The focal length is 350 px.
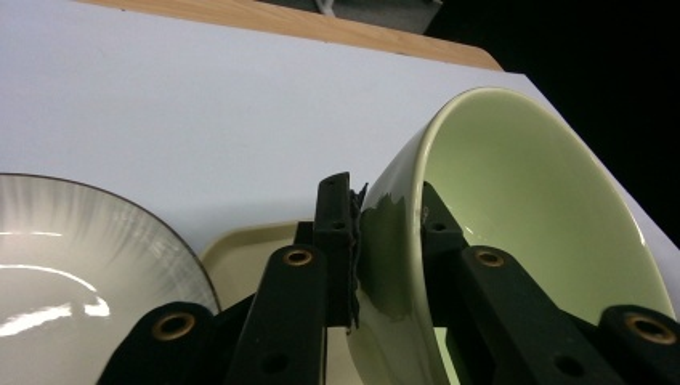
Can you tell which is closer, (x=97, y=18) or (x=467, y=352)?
(x=467, y=352)

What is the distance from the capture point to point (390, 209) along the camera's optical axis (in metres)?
0.09

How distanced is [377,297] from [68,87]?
26.3cm

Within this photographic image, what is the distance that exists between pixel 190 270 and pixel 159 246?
0.02m

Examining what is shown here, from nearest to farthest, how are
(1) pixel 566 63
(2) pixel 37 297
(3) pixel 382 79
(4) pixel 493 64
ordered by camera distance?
(2) pixel 37 297 → (3) pixel 382 79 → (4) pixel 493 64 → (1) pixel 566 63

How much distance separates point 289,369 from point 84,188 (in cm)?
17.3

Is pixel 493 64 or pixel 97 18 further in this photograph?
pixel 493 64

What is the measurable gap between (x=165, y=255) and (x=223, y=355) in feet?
0.43

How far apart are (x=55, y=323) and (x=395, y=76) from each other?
385 mm

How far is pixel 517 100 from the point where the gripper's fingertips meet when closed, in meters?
0.08

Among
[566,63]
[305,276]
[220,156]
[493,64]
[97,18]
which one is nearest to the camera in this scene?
[305,276]

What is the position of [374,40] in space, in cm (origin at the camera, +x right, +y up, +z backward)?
(4.9, 21.7, -49.5)

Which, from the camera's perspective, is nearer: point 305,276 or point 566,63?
point 305,276

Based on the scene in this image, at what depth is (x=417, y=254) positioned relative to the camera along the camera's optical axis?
7.3 cm

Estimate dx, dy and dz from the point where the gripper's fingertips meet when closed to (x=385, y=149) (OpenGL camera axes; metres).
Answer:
(0.034, 0.048, -0.219)

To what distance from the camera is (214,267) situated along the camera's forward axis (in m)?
0.20

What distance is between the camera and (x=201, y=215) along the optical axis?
0.722 feet

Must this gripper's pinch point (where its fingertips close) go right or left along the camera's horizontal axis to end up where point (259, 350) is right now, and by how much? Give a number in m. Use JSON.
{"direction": "left", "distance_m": 0.021}

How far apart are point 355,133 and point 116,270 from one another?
22.1cm

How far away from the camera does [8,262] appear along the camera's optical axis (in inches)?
6.30

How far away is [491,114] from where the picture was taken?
0.494ft

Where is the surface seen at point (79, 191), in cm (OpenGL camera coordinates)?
(-12.8, 0.1, -16.9)

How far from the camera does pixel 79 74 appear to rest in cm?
24.3

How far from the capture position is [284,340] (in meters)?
0.05

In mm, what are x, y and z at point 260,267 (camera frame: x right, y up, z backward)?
(-49, -45, -213)

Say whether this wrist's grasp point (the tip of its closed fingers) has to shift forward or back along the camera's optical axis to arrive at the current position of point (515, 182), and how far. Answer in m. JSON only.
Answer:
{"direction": "forward", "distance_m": 0.063}

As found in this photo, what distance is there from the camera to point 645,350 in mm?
53
